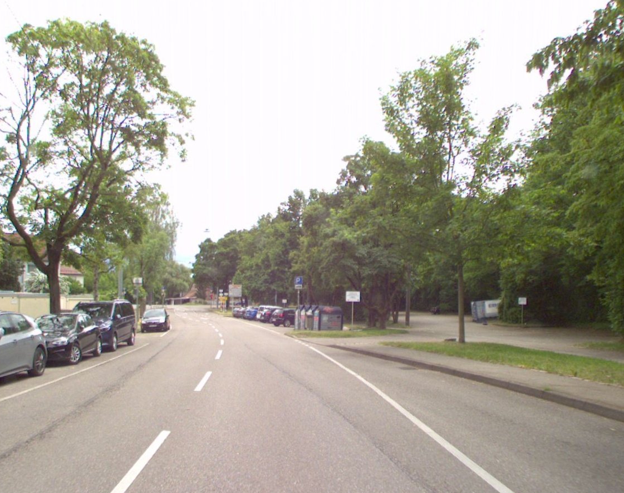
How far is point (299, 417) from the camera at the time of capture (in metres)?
7.39

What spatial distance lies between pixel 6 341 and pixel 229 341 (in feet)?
43.8

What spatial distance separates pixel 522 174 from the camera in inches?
656

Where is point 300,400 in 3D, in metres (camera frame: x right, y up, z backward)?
(-0.22, -2.53, -8.72)

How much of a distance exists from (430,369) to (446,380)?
73.8 inches

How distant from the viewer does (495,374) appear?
10.9m

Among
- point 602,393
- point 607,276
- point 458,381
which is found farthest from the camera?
point 607,276

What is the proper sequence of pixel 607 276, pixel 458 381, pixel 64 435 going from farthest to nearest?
1. pixel 607 276
2. pixel 458 381
3. pixel 64 435

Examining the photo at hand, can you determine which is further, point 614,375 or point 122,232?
point 122,232

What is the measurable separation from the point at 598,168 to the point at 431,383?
13.9 meters

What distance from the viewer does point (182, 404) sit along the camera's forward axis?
8.27m

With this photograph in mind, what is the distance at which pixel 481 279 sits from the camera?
2095 inches

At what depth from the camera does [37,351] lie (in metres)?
11.9

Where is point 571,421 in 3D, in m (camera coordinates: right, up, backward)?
(3.38, -2.29, -7.20)

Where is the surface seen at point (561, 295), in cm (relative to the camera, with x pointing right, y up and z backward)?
(2039, -417, -4636)

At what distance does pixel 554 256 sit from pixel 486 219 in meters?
25.5

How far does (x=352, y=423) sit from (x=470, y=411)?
1921 mm

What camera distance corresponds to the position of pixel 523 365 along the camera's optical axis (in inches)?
489

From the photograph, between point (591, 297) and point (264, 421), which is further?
point (591, 297)

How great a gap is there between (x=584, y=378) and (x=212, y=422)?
7.42 metres

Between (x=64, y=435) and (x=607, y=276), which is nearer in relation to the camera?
(x=64, y=435)

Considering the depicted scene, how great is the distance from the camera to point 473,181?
1847cm

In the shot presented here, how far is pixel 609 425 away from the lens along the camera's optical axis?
6.93m
